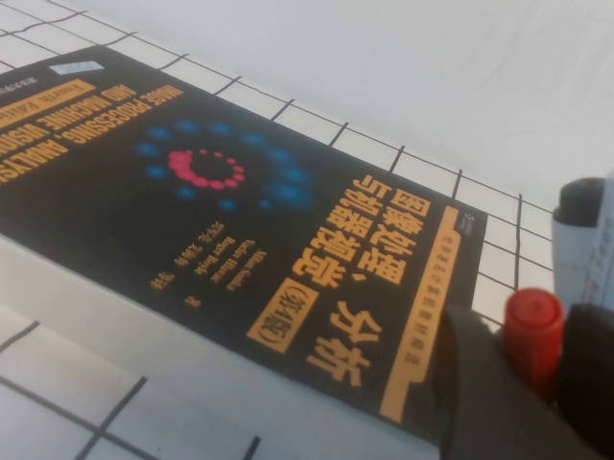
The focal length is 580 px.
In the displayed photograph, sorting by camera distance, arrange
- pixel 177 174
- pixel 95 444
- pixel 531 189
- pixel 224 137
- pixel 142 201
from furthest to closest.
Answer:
1. pixel 531 189
2. pixel 224 137
3. pixel 177 174
4. pixel 142 201
5. pixel 95 444

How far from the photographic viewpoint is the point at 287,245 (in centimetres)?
25.2

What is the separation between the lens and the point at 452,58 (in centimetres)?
42.1

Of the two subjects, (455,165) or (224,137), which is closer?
(224,137)

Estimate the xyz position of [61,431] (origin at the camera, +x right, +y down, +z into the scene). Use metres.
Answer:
(-0.077, 0.064, 0.190)

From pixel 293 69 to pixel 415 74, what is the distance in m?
0.10

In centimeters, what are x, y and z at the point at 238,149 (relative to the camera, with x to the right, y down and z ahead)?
(-3.3, -4.6, 30.9)

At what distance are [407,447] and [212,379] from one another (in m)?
0.07

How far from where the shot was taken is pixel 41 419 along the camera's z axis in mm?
192

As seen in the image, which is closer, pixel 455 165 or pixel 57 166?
pixel 57 166

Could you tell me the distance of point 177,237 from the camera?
0.775 ft

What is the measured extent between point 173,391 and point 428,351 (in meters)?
0.10

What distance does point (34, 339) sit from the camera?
21.6 cm

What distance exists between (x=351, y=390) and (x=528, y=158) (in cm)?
30.5

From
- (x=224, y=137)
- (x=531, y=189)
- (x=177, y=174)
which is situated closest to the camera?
(x=177, y=174)

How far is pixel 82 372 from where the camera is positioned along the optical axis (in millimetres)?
210

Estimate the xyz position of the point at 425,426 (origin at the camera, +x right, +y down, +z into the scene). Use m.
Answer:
(0.041, 0.063, 0.192)

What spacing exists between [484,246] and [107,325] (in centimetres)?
24.5

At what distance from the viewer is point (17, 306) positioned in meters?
0.22

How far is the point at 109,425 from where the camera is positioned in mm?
197

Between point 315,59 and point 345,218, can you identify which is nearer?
point 345,218

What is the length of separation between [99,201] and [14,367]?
0.07 meters

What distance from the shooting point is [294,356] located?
0.661 ft
